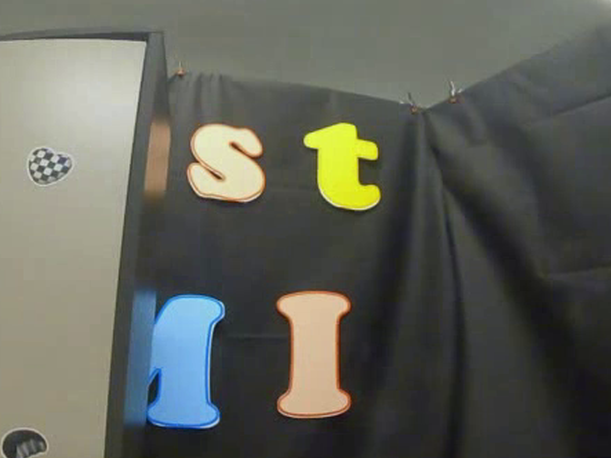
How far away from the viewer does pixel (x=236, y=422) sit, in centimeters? ~81.9 centimeters
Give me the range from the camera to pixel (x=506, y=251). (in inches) ~36.1 inches
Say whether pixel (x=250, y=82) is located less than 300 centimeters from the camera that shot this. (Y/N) Y
